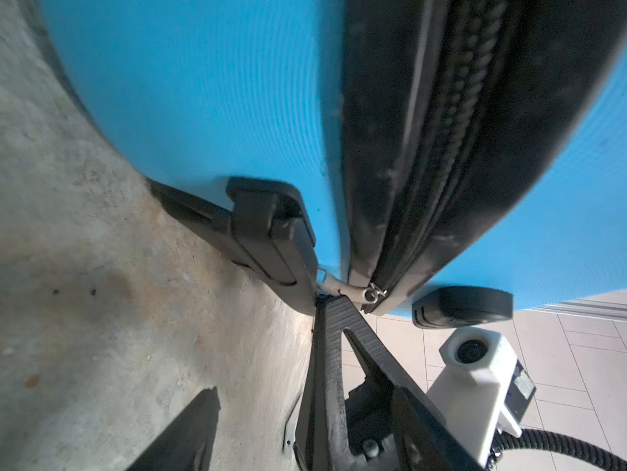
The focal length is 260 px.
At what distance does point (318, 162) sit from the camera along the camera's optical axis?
7.0 cm

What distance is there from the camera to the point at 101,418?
0.092 metres

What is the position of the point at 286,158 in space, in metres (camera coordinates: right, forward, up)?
(-0.007, 0.071, 0.019)

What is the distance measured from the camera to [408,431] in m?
0.078

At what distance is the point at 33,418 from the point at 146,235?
0.207 feet

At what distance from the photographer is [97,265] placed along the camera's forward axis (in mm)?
90

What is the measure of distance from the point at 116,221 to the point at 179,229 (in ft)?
0.115

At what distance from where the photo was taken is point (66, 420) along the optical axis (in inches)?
3.16

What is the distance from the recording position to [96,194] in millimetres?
88

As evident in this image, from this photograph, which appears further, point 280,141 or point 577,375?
point 577,375

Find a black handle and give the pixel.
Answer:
(271, 232)

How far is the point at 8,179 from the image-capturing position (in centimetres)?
6.6

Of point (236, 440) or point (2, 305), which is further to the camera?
point (236, 440)

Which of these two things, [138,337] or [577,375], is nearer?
[138,337]

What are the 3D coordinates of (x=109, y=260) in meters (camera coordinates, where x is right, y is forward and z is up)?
(-0.075, 0.094, -0.008)

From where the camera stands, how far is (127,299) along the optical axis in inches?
4.01

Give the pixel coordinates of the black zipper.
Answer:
(449, 142)

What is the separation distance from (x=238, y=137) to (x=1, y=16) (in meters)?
0.062

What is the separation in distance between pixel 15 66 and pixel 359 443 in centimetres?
17.7
